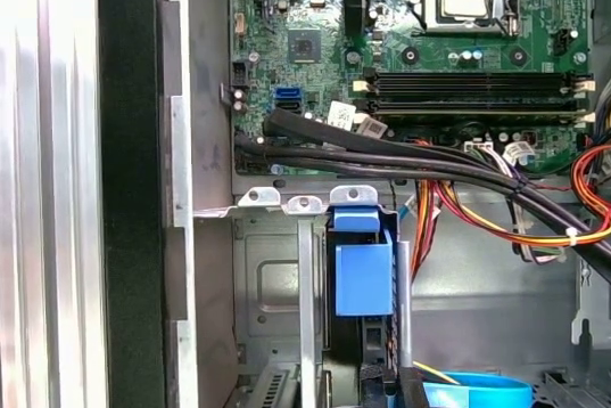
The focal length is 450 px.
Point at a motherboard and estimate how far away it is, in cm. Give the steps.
Pixel: (446, 32)
Edge pixels: (231, 49), (587, 49)
Size in the image = 587 - 231 = 356 px
True size ≈ 24.6 cm
Depth = focal length · true size / size in the image = 450 · 24.6 / 356 = 31.1 cm
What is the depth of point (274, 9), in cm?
30.2
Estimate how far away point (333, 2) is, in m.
0.305
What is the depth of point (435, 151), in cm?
24.5
